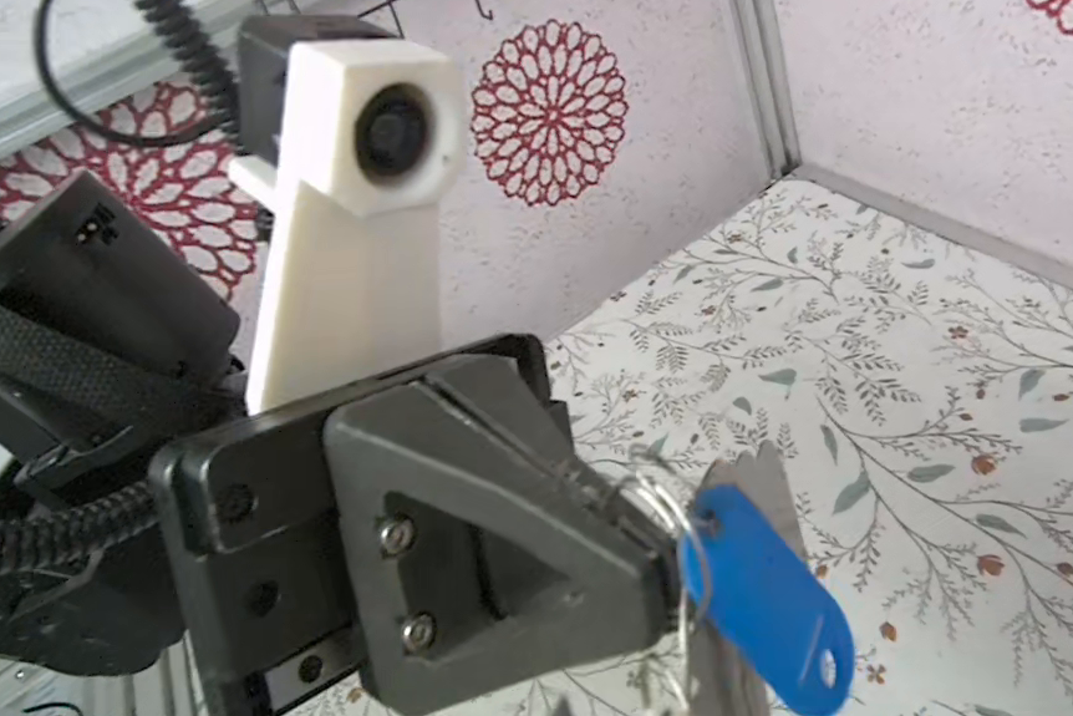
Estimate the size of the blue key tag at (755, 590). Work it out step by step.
True span ~ 4.0 cm
Edges: (693, 518), (847, 696)
Apparent span = sqrt((847 - 693)**2 + (696 - 518)**2) = 235 px
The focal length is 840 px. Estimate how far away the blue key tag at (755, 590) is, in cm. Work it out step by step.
Depth = focal length * true span / apparent span = 840 * 4.0 / 235 = 14.3 cm
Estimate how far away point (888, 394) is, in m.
0.638
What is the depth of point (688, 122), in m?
0.907
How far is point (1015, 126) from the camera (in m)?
0.686
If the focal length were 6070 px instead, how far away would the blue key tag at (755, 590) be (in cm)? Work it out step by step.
Depth = focal length * true span / apparent span = 6070 * 4.0 / 235 = 103.3 cm
